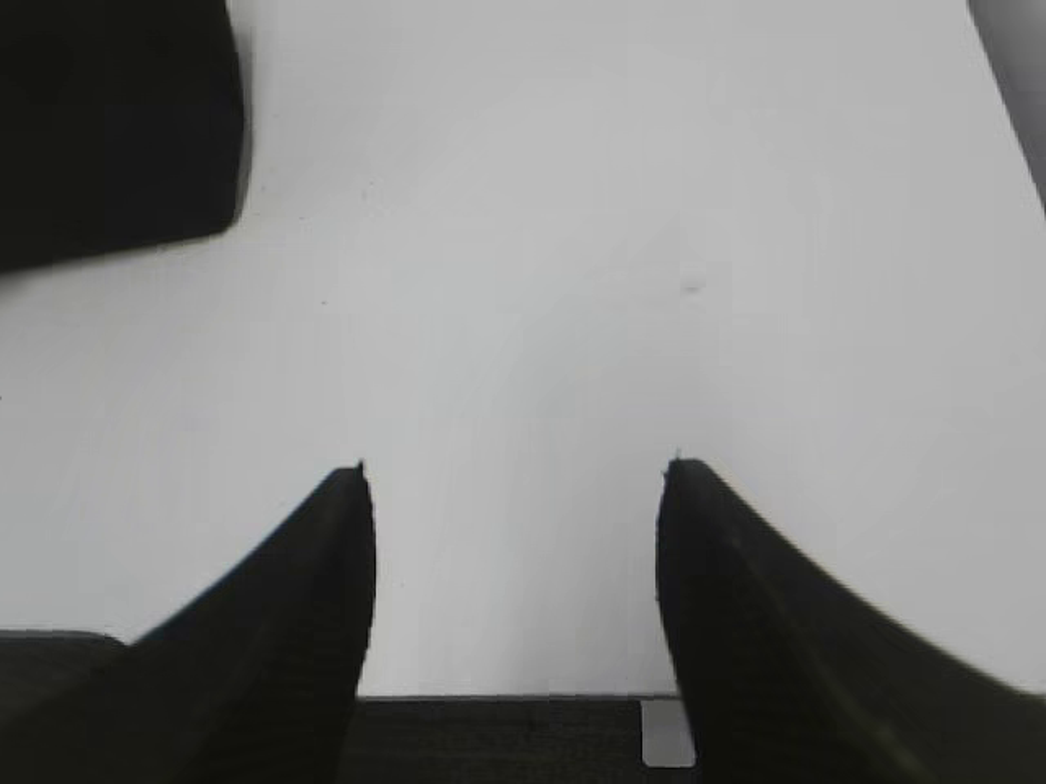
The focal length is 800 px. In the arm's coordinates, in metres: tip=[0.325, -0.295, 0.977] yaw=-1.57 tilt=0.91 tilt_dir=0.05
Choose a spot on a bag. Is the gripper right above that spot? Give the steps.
Bag: pixel (115, 123)
Going straight down, the gripper lands at: (545, 677)
Offset right in the image ≈ -0.172 m
Offset up in the image ≈ 0.212 m
Image right, in the arm's axes = (cos(yaw), sin(yaw)) = (cos(-1.57), sin(-1.57)) = (0.001, -1.000)
Image up, in the arm's axes = (-sin(yaw), cos(yaw)) = (1.000, 0.001)
Move = offset right × image right + offset up × image up = -0.172 × (0.001, -1.000) + 0.212 × (1.000, 0.001) = (0.212, 0.172) m
Goal = tip + move = (0.325, -0.295) + (0.212, 0.172) = (0.537, -0.123) m
Distance to move = √(0.212² + 0.172²) = 0.273 m
Lined up (within 0.02 m)? 0.273 ≥ 0.02, so no
